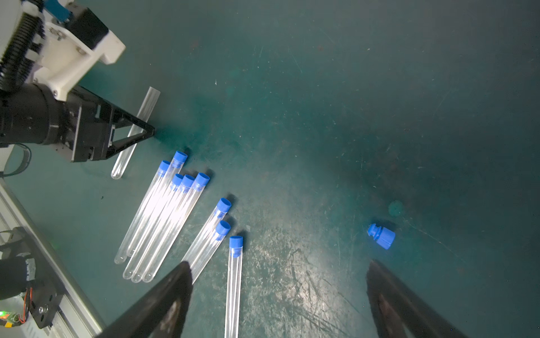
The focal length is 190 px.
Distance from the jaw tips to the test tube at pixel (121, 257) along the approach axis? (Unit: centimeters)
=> 13.6
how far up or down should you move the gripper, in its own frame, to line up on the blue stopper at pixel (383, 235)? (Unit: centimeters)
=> down 4.1
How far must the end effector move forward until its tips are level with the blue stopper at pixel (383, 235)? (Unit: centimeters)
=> 6.4
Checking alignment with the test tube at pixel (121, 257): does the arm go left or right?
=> left
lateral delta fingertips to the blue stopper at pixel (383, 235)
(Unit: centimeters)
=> right 9.5
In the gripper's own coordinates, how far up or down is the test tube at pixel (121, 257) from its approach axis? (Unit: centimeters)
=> down 16.0
